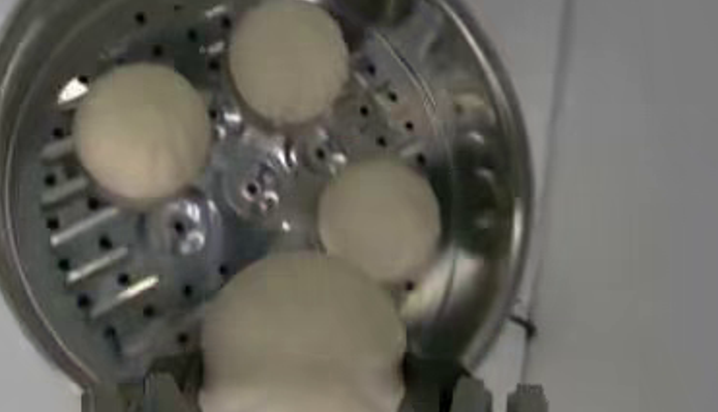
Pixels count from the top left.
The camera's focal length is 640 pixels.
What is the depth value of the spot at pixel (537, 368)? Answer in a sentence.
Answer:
It's about 59.8 cm away.
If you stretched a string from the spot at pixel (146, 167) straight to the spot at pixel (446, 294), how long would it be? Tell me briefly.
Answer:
About 20.2 cm.
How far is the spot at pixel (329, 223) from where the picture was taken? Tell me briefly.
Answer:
About 37.8 cm.
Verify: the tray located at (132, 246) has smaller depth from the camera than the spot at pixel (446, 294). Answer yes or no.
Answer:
Yes
